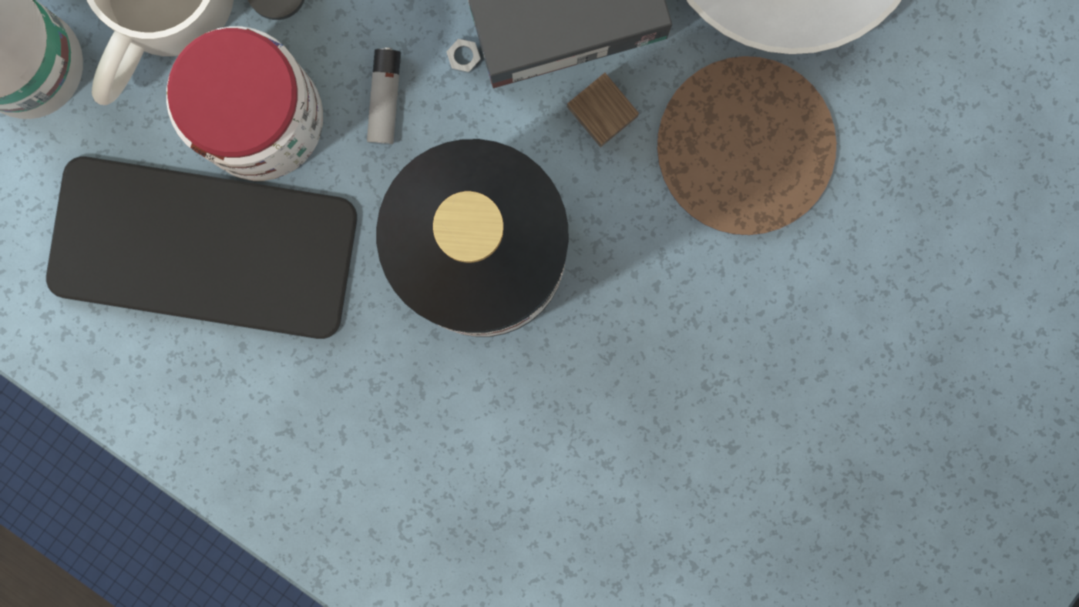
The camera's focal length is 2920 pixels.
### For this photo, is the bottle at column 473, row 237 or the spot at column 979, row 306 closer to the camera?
The bottle at column 473, row 237

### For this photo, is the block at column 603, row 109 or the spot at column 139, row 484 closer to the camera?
The block at column 603, row 109

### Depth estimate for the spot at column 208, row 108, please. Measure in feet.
Around 4.6 feet

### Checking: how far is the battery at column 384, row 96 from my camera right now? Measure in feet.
Around 5.1 feet

